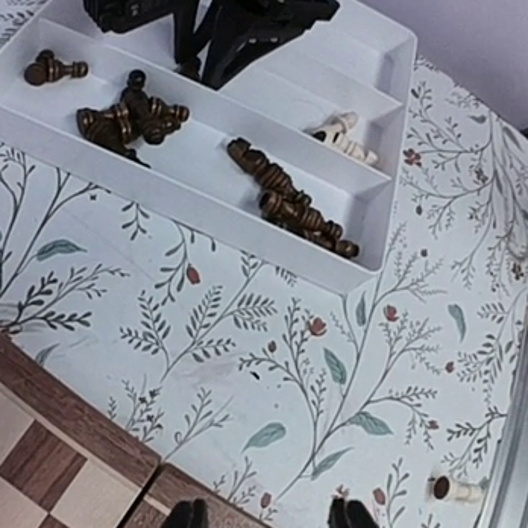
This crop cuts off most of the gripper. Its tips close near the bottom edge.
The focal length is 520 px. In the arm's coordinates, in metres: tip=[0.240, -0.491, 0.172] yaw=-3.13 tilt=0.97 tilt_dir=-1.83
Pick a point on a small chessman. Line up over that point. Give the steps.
Small chessman: pixel (284, 205)
Spot straight below the gripper: (148, 508)
Offset right in the image ~ 0.065 m
Offset up in the image ~ 0.175 m
Image right, in the arm's axes = (cos(yaw), sin(yaw)) = (cos(-3.13), sin(-3.13)) = (-1.000, -0.012)
Image up, in the arm's axes = (-sin(yaw), cos(yaw)) = (0.012, -1.000)
Move = offset right * image right + offset up * image up = 0.065 * (-1.000, -0.012) + 0.175 * (0.012, -1.000) = (-0.063, -0.176) m
Target = tip + move = (0.240, -0.491) + (-0.063, -0.176) = (0.177, -0.667) m
Distance to move = sqrt((-0.063)**2 + (-0.176)**2) = 0.187 m
Lined up before the move (within 0.02 m)? 0.187 >= 0.02, so no
